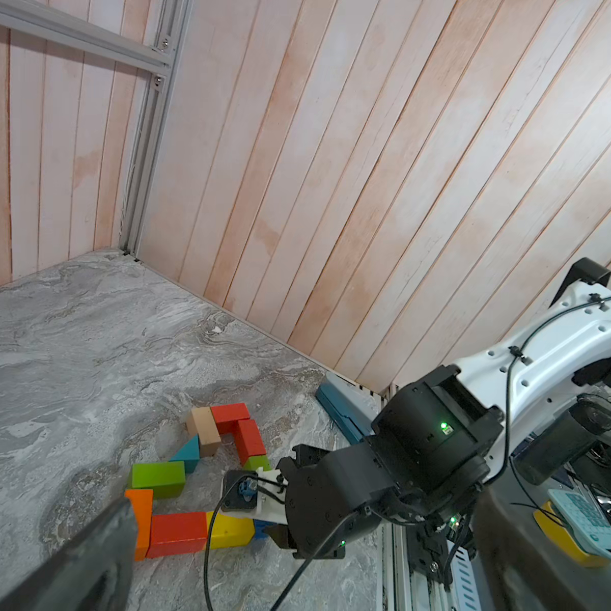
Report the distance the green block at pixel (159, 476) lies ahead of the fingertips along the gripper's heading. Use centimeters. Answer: 21.9
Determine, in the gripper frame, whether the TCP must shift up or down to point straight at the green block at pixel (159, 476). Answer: down
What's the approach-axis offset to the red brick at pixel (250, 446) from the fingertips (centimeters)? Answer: 30.1
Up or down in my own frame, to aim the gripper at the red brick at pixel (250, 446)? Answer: down
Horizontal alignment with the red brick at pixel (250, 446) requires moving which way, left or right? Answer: left
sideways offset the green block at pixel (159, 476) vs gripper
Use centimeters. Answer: left by 17.3
